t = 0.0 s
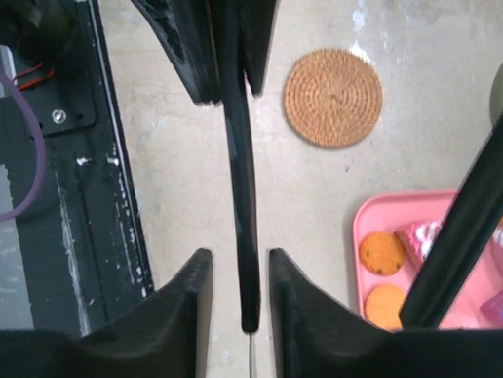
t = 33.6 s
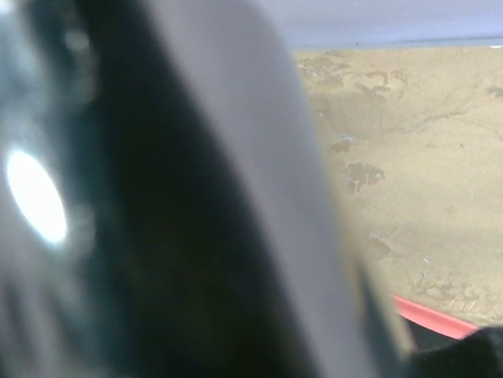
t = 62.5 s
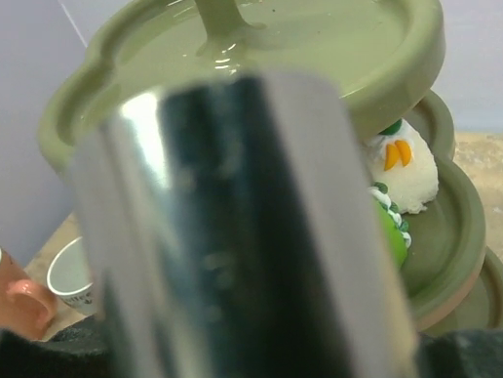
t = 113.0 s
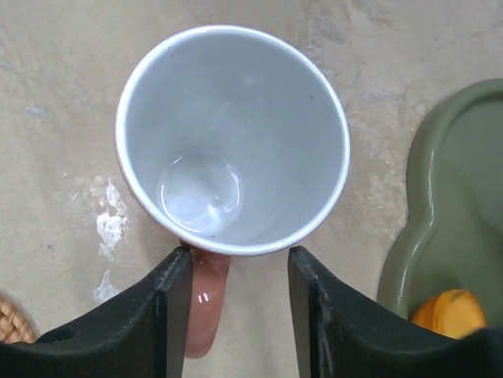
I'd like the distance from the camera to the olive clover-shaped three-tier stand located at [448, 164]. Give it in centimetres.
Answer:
28.3
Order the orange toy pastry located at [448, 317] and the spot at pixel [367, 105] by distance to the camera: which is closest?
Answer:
orange toy pastry located at [448, 317]
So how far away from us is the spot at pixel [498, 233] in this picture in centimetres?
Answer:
28.4
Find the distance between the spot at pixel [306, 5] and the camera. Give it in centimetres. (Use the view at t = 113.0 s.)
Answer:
29.0
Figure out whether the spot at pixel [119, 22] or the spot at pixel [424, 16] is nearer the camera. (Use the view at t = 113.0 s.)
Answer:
spot at pixel [119, 22]
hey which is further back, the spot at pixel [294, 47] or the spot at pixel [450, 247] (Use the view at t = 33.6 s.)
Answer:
spot at pixel [294, 47]
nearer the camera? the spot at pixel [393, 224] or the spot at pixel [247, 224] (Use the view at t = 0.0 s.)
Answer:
spot at pixel [247, 224]
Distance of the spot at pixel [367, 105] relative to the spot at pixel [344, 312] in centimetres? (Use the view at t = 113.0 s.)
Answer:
22.3
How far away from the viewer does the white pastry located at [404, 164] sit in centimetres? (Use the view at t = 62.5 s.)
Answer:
21.6
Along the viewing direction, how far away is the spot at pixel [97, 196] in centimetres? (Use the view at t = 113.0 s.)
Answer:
22.6
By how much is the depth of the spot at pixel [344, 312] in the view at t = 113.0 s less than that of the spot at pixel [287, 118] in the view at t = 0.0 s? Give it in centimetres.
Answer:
34.1
